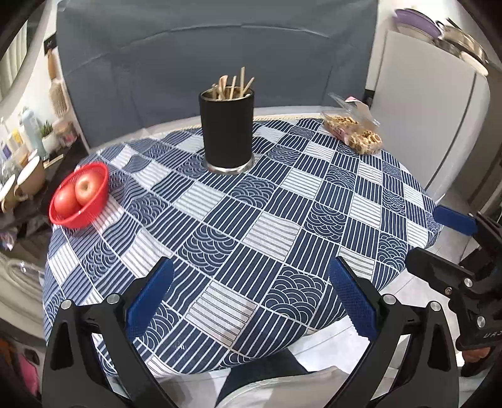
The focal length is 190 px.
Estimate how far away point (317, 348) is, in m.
0.745
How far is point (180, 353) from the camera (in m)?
0.184
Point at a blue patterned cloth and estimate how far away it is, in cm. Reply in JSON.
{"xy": [257, 226], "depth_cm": 32.5}
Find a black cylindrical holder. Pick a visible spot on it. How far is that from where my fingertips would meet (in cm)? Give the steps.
Where the fingertips would meet: pixel (251, 254), depth ≈ 13.1 cm
Black cylindrical holder: pixel (226, 129), depth ≈ 33.3 cm
Forward = object depth - fingertip depth = 33.3 - 13.1 = 20.2 cm
Right of the fingertips ≈ -4.5 cm
Down from the fingertips ≈ -17.1 cm
Straight-line distance = √(forward² + right² + down²) = √(20.2² + (-4.5)² + (-17.1)²) = 26.8 cm
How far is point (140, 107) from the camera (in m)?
0.491
